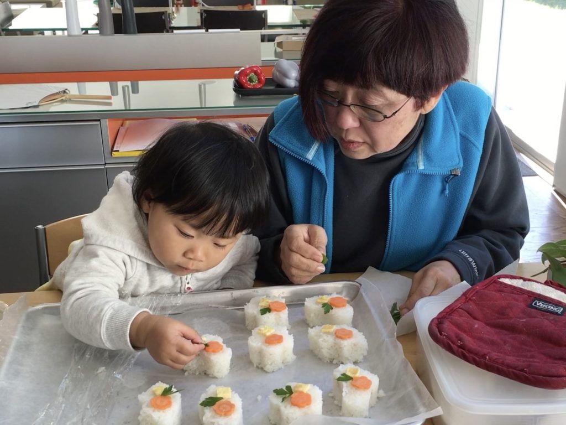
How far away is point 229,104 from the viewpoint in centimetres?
242

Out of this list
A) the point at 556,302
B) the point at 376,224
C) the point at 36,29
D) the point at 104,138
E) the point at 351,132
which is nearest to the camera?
the point at 556,302

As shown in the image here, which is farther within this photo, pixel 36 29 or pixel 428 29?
pixel 36 29

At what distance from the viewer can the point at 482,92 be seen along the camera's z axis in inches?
56.1

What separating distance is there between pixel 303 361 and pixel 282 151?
1.69ft

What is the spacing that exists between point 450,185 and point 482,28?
4.87 m

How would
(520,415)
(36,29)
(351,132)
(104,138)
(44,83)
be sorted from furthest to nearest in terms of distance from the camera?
(36,29) > (44,83) > (104,138) > (351,132) > (520,415)

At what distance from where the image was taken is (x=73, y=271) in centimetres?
113

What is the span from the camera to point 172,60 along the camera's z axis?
3164mm

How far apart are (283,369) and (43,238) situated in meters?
0.82

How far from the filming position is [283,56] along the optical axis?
3436 mm

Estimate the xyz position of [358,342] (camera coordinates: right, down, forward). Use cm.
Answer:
(13, 22, 106)

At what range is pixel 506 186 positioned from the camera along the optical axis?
141 cm

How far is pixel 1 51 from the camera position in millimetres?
3051

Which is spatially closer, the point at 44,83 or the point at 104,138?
the point at 104,138

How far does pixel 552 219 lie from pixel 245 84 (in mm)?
2251

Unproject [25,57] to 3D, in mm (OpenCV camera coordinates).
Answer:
(-1280, -767, 3086)

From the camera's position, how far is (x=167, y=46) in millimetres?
3125

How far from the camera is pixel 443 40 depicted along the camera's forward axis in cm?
116

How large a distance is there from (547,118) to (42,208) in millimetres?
3888

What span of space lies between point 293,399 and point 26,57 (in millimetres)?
2736

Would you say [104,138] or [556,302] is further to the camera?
[104,138]

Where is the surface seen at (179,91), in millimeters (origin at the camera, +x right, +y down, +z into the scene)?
(-426, -499, 2566)
